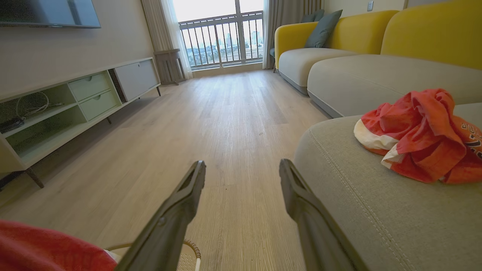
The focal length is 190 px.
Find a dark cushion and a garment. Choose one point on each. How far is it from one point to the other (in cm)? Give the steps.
Dark cushion: pixel (318, 37), depth ≈ 231.0 cm
Garment: pixel (411, 131), depth ≈ 28.4 cm
Offset in the image plane ≈ 141.3 cm
Depth offset = 231.0 − 28.4 = 202.6 cm
Total distance = √(offset in the image plane² + depth offset²) = √(141.3² + 202.6²) = 247.0 cm
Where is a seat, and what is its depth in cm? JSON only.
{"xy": [298, 59], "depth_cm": 186.9}
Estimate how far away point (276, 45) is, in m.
2.818
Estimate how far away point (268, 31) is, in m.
3.440
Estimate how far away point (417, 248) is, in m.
0.201
